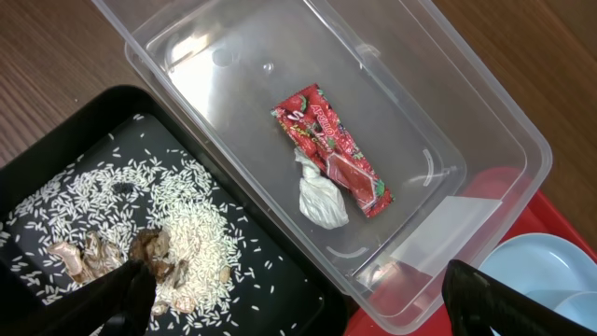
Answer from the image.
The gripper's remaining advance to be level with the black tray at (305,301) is one hundred twenty-four millimetres.
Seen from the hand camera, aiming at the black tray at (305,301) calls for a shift down.
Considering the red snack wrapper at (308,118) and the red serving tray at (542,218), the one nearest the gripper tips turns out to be the red snack wrapper.
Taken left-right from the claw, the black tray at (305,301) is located six millimetres to the right.
